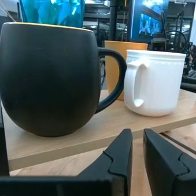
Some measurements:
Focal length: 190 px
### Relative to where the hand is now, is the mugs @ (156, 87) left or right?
The mugs @ (156, 87)? right.

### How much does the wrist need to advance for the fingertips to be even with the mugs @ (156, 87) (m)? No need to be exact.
Around 0.14 metres forward.

